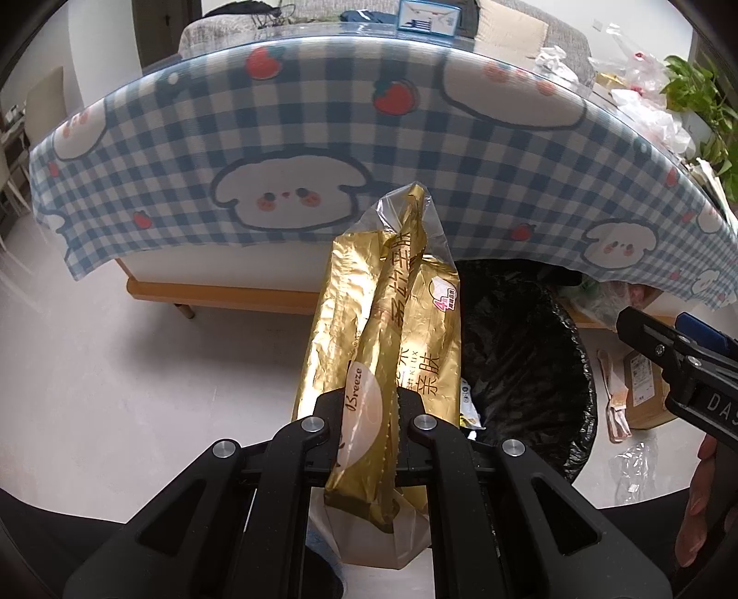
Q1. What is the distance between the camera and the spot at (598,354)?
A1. Around 0.515 metres

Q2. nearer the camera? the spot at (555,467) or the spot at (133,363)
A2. The spot at (555,467)

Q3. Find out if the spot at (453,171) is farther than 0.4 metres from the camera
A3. No

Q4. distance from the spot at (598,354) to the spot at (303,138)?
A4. Around 0.741 metres

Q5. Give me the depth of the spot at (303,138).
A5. Around 0.158 metres

